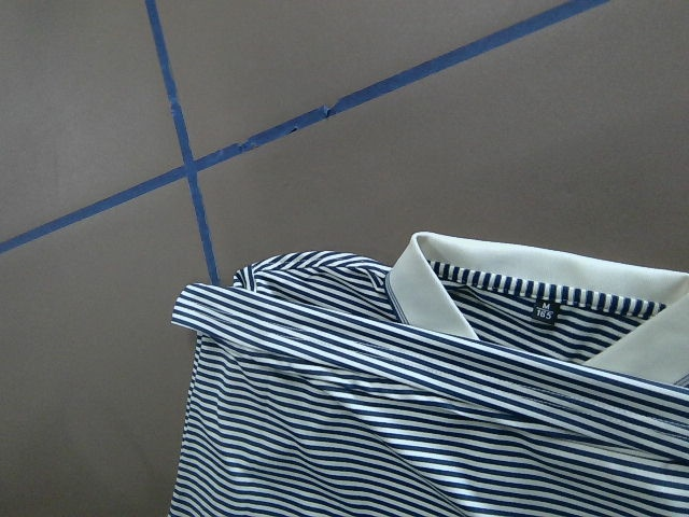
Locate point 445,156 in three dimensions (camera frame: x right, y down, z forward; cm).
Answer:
(6.7, -6.8, 33.7)

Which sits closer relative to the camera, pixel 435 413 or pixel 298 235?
pixel 435 413

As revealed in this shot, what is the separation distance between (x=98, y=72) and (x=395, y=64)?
0.275m

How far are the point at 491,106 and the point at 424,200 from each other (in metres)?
0.075

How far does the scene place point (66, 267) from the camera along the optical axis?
0.449 m

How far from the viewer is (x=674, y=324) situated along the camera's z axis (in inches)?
10.25

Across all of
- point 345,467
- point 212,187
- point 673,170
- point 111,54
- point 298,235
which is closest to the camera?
point 673,170

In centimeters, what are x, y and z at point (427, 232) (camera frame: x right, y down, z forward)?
(5.6, -1.7, 33.9)

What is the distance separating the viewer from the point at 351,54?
1.186 feet

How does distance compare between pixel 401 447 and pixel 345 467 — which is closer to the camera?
pixel 401 447

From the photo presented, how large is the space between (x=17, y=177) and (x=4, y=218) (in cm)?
4.2

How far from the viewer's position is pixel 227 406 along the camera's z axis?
35.9 cm

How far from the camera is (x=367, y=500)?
1.070 feet

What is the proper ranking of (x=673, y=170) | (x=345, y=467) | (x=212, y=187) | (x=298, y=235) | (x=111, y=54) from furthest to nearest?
(x=111, y=54) > (x=212, y=187) > (x=298, y=235) > (x=345, y=467) > (x=673, y=170)

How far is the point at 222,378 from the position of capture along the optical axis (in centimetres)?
36.3

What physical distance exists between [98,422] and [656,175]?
1.520ft

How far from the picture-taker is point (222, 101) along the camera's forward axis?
0.398 m

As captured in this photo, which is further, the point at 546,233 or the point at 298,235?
the point at 298,235

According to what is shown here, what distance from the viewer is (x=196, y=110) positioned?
40.7 centimetres

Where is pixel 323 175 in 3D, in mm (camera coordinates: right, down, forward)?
(-16, -60, 367)

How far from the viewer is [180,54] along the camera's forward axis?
414 millimetres

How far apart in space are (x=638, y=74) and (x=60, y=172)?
1.531ft

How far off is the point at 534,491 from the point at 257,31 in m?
0.371
